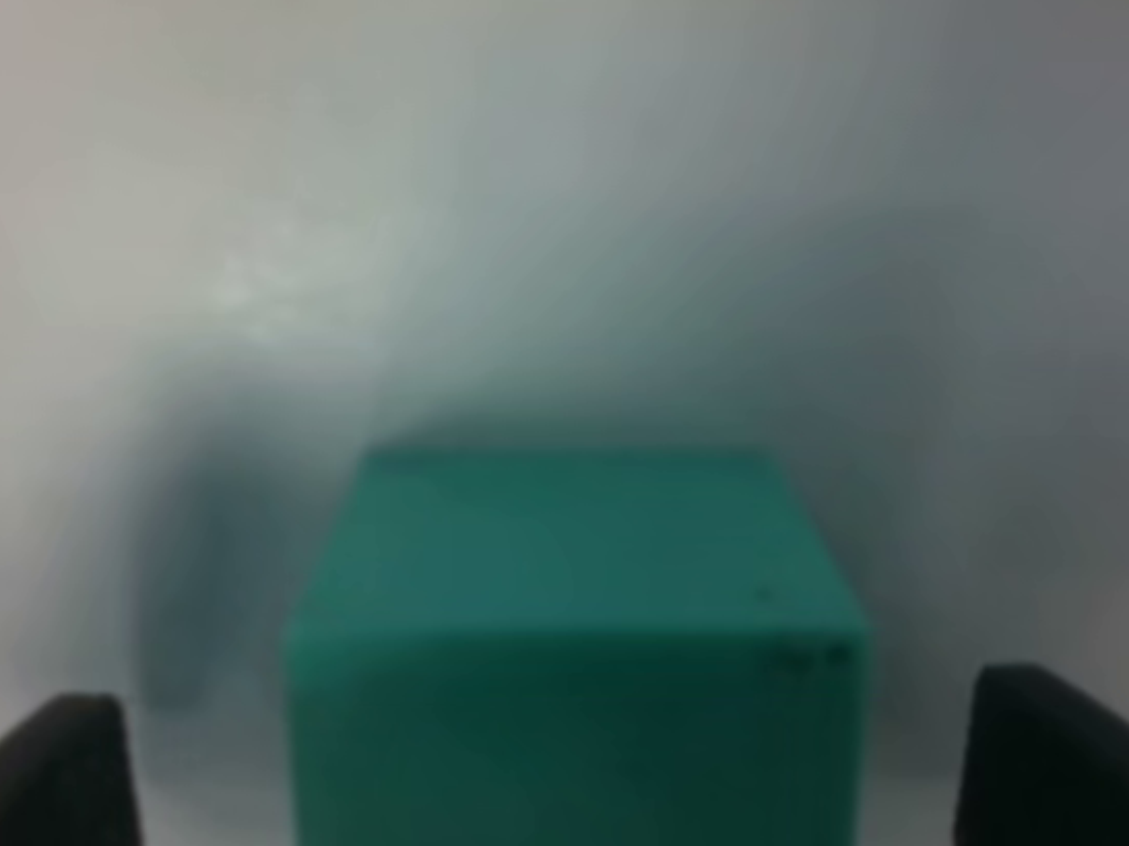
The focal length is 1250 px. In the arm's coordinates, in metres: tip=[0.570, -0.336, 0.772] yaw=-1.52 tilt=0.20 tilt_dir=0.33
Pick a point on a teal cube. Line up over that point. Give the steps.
Teal cube: at (570, 634)
Where the gripper would land: (519, 739)
Gap right in the image ≈ 0.003 m
Gap up in the image ≈ 0.022 m
Image right, in the arm's axes = (cos(yaw), sin(yaw)) = (cos(-1.52), sin(-1.52)) = (0.051, -0.999)
Image up, in the arm's axes = (-sin(yaw), cos(yaw)) = (0.999, 0.051)
Move = gap right × image right + gap up × image up = 0.003 × (0.051, -0.999) + 0.022 × (0.999, 0.051) = (0.022, -0.002) m
Target = tip + move = (0.570, -0.336) + (0.022, -0.002) = (0.592, -0.338) m
Distance to move = √(0.022² + (-0.002)²) = 0.022 m
Lined up before the move (within 0.02 m)? 0.022 ≥ 0.02, so no
